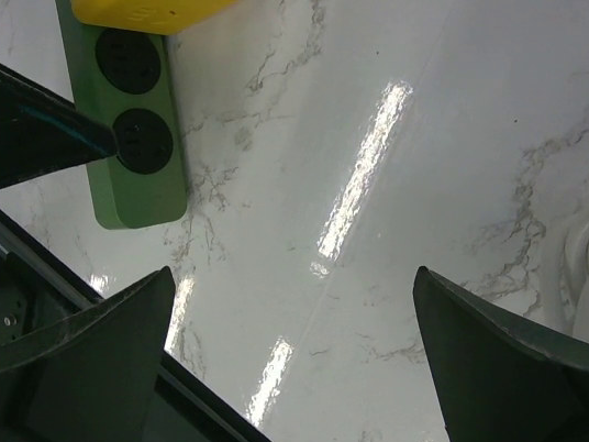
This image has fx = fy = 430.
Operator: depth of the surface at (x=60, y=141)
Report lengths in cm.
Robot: about 18.5 centimeters
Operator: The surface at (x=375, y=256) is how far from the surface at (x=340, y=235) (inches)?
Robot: about 0.8 inches
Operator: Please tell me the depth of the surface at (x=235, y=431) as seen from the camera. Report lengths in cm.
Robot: about 29.3 centimeters
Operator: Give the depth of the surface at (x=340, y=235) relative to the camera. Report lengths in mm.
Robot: about 226 millimeters
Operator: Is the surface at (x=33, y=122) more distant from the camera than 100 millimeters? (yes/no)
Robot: yes
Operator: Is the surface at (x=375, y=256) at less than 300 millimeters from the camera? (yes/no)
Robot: yes
